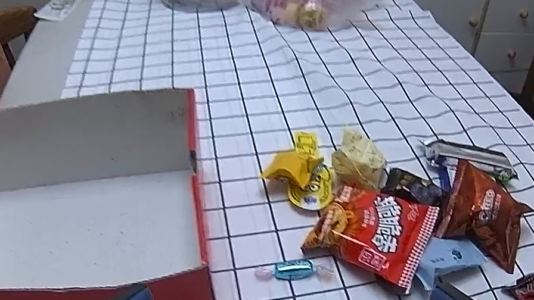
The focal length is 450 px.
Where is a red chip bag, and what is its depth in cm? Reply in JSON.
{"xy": [378, 232], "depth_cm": 40.0}
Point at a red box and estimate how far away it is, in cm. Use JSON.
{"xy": [50, 205], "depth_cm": 43.7}
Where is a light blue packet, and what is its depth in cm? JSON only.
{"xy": [444, 256], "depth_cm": 39.6}
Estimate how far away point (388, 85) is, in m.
0.636
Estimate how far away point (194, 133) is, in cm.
37.0
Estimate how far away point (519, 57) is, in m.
1.183
